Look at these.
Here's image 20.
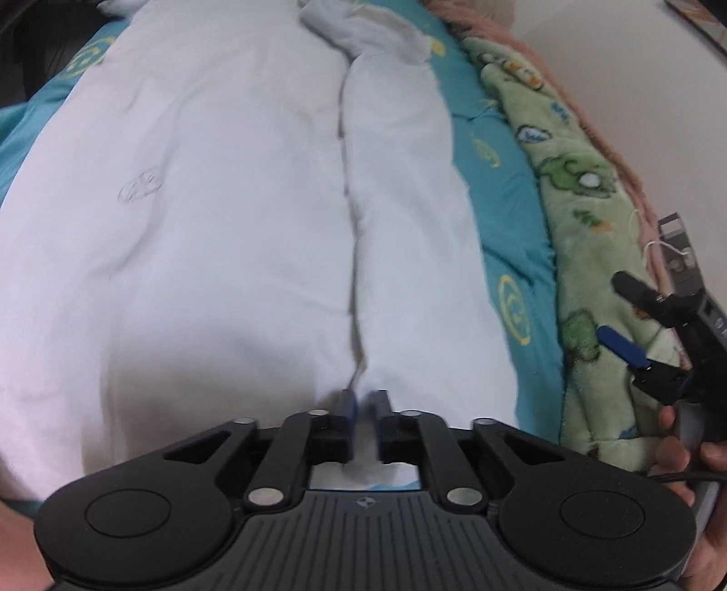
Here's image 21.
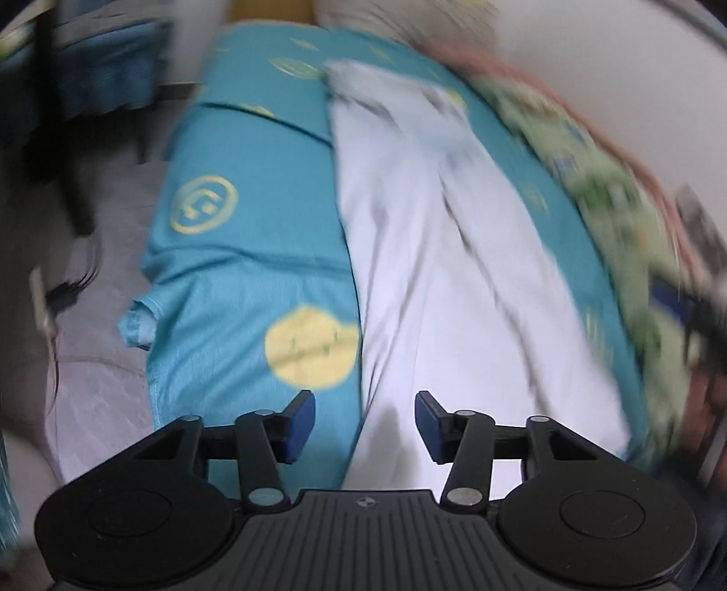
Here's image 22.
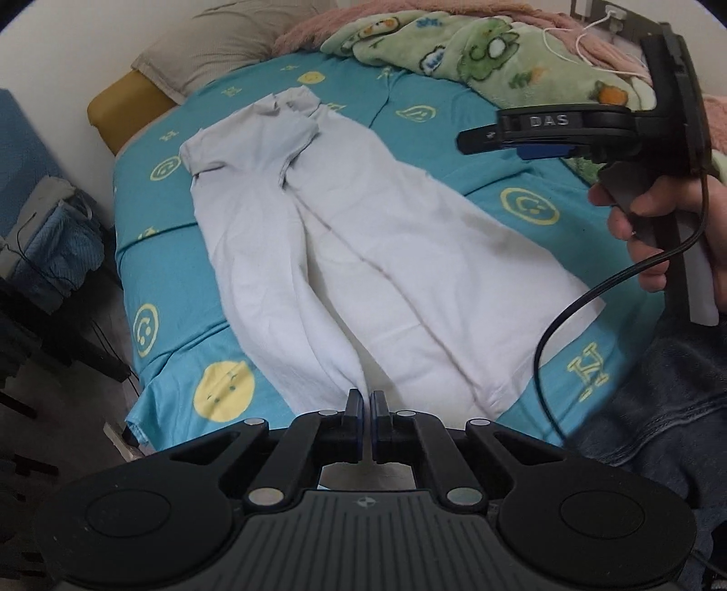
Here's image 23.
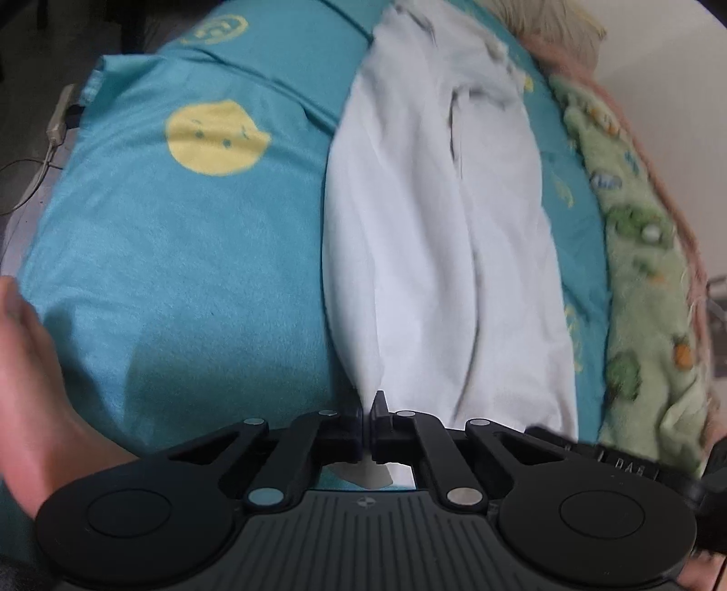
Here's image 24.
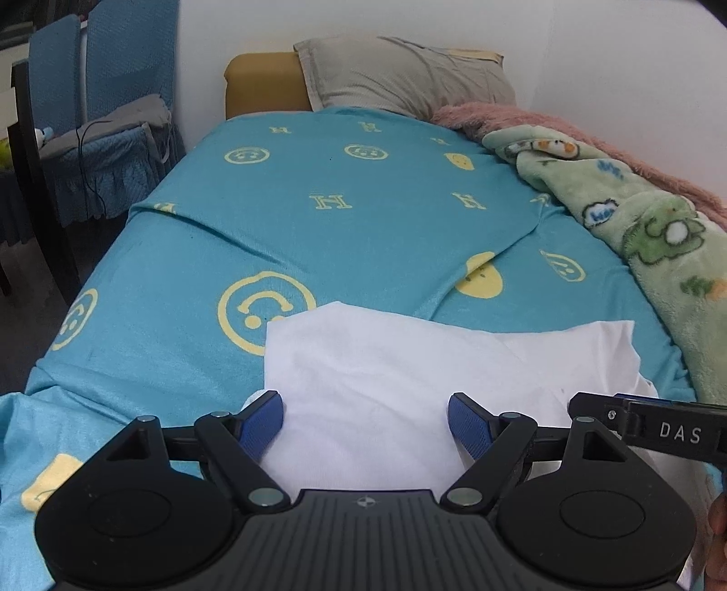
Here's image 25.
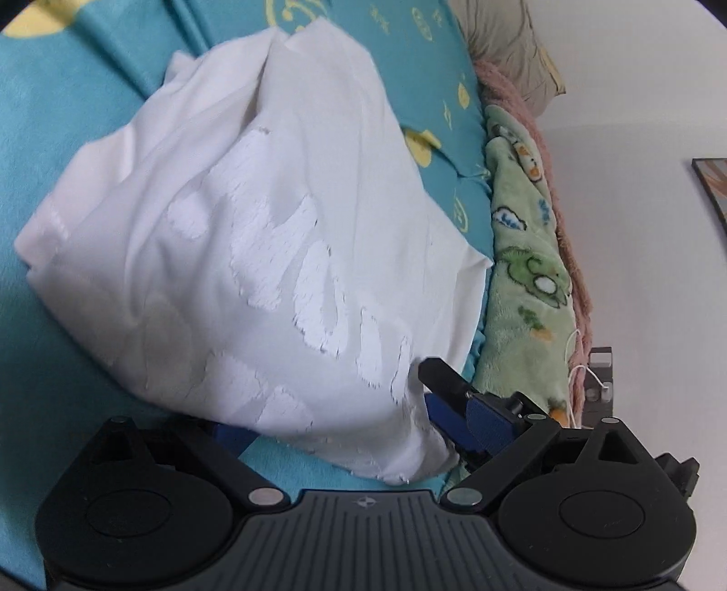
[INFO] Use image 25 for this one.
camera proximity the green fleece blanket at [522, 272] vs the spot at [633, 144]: The green fleece blanket at [522, 272]
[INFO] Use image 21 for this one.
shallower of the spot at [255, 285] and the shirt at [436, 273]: The spot at [255, 285]
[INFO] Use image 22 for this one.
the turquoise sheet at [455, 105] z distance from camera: 52.5 centimeters
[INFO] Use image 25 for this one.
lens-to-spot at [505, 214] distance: 62.0 centimeters
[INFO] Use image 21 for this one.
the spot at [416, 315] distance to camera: 26.8 centimeters
